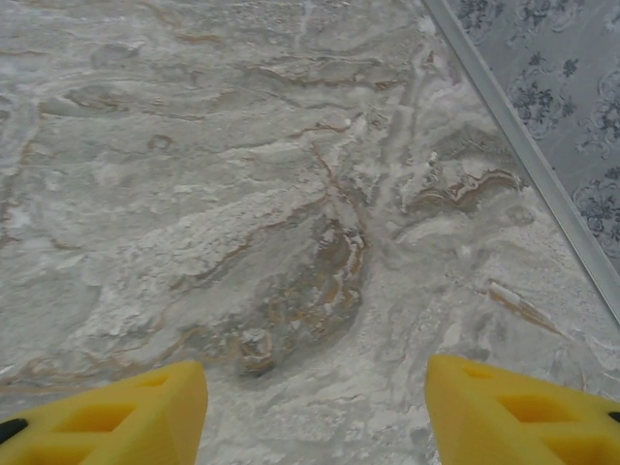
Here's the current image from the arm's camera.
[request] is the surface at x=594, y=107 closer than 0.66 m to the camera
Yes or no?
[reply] Yes.
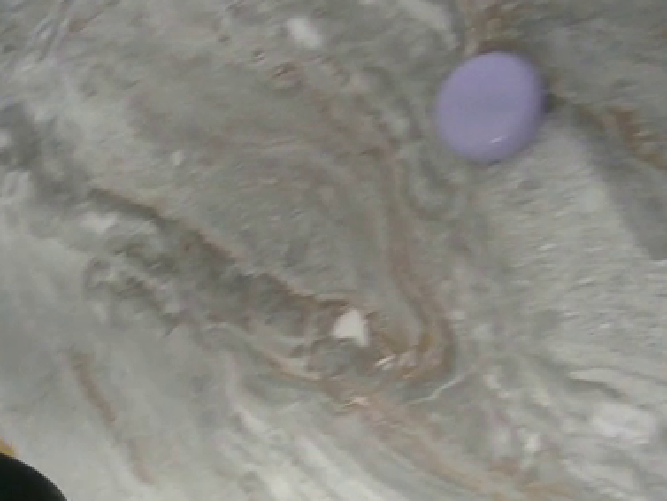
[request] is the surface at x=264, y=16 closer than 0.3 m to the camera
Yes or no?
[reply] No.
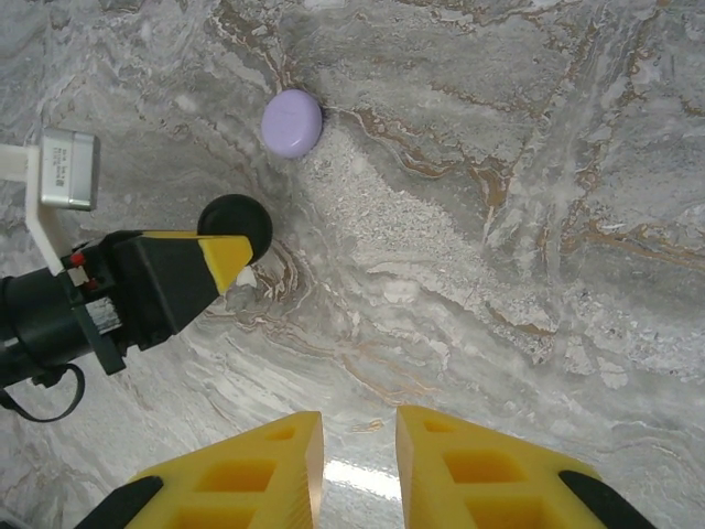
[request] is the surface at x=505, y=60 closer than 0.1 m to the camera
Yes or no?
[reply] No.
